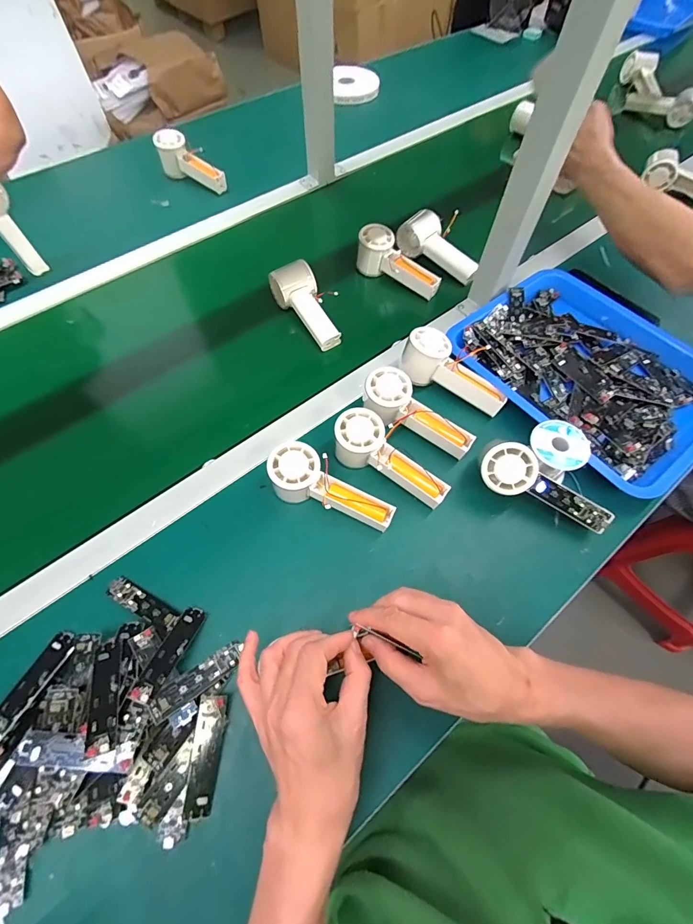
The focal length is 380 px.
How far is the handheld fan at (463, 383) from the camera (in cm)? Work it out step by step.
Edge pixels: (410, 333), (491, 417)
Physical size ~ 15.8 cm
Size in the image = sqrt((491 - 410)**2 + (417 - 333)**2) = 117 px
Depth = focal length * physical size / size in the image = 380 * 15.8 / 117 = 51.3 cm
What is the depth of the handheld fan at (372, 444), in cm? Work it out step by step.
Edge pixels: (340, 415), (434, 508)
Physical size ~ 15.9 cm
Size in the image = sqrt((434 - 340)**2 + (508 - 415)**2) = 132 px
Depth = focal length * physical size / size in the image = 380 * 15.9 / 132 = 45.8 cm
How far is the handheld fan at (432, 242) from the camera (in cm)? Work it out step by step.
Edge pixels: (409, 217), (465, 285)
Physical size ~ 14.7 cm
Size in the image = sqrt((465 - 409)**2 + (285 - 217)**2) = 88 px
Depth = focal length * physical size / size in the image = 380 * 14.7 / 88 = 63.5 cm
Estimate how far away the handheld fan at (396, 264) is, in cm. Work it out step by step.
Edge pixels: (357, 247), (441, 279)
Physical size ~ 14.8 cm
Size in the image = sqrt((441 - 357)**2 + (279 - 247)**2) = 90 px
Depth = focal length * physical size / size in the image = 380 * 14.8 / 90 = 62.5 cm
